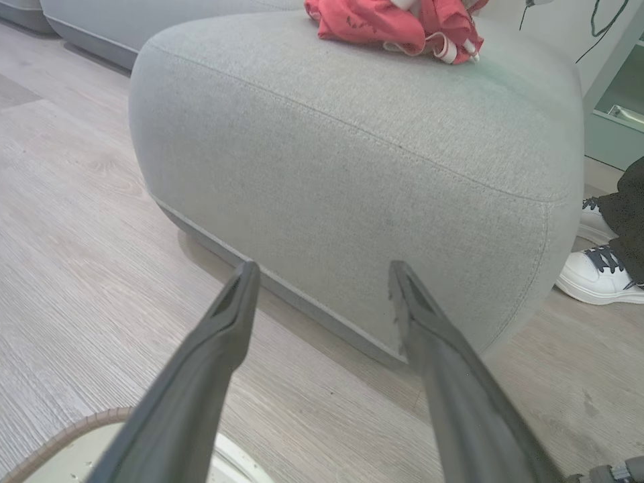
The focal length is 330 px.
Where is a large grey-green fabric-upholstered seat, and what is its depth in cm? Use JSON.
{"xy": [343, 168], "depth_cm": 30.0}
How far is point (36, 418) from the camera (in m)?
0.36
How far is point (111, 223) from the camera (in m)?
0.60
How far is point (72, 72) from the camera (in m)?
1.06
